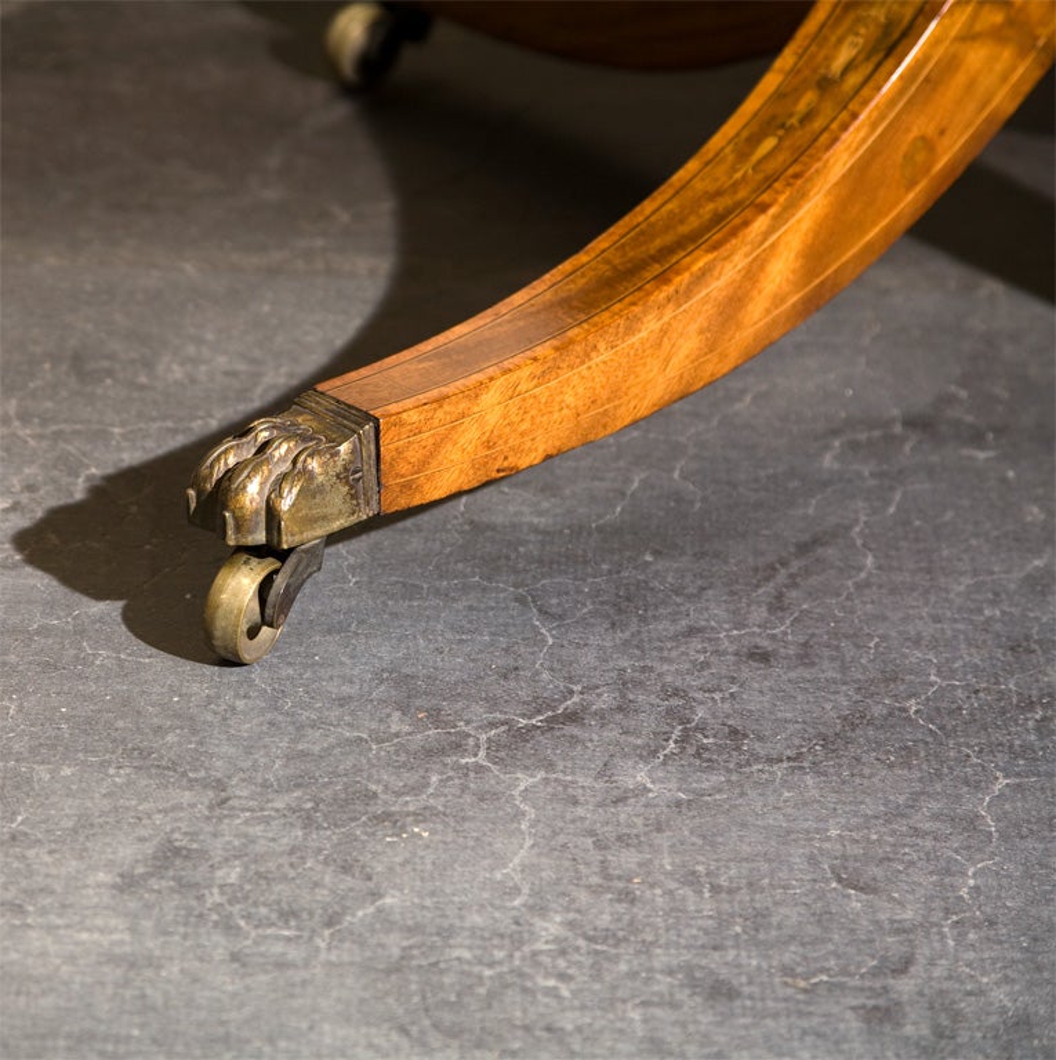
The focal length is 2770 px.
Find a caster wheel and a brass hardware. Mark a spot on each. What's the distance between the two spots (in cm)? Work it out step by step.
Caster wheel: at (242, 607), depth ≈ 80.4 cm
Brass hardware: at (290, 476), depth ≈ 78.6 cm
Difference in the image plane ≈ 4.1 cm
Depth difference = 80.4 - 78.6 = 1.8 cm
Total distance = sqrt(difference in the image plane^2 + depth difference^2) = sqrt(4.1^2 + 1.8^2) = 4.5 cm
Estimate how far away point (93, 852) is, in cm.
75.2
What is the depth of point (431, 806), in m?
0.779
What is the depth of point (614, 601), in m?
0.877
